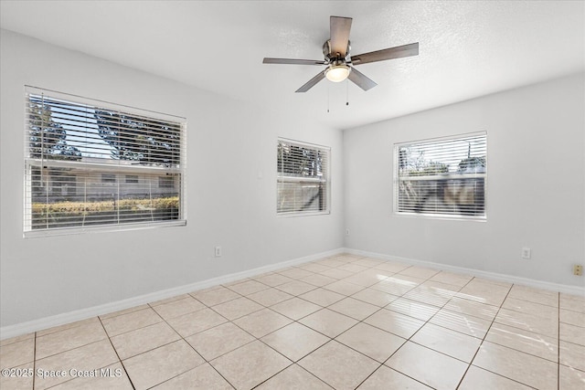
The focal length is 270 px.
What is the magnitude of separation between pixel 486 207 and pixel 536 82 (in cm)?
158

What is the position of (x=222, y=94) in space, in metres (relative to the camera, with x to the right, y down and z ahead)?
(-0.89, -1.28, 3.44)

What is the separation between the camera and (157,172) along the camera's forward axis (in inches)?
118

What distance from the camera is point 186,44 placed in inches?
92.3

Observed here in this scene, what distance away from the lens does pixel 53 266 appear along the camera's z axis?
7.61 feet

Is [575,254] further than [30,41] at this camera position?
Yes

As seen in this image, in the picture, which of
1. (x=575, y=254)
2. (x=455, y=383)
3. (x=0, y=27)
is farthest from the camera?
(x=575, y=254)

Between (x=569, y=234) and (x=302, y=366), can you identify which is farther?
(x=569, y=234)

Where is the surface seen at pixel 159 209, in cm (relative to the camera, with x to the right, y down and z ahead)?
(-148, 16, 302)

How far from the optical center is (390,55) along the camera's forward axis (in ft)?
6.55

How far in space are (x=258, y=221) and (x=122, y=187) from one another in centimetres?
170

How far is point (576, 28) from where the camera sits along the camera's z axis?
7.01 ft

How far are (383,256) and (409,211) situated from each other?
34.7 inches

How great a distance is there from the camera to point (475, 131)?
3.66 m

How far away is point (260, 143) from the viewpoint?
389 centimetres

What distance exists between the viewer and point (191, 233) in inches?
124

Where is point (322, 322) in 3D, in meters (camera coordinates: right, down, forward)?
(0.26, 1.12, 2.37)

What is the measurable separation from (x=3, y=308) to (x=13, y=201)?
2.74ft

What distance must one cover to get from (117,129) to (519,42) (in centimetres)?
378

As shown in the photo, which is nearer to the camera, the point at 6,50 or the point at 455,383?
the point at 455,383

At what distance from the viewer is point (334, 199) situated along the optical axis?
16.5 ft

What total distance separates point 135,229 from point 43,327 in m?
1.02

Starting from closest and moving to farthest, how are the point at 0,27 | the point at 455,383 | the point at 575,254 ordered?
the point at 455,383 → the point at 0,27 → the point at 575,254
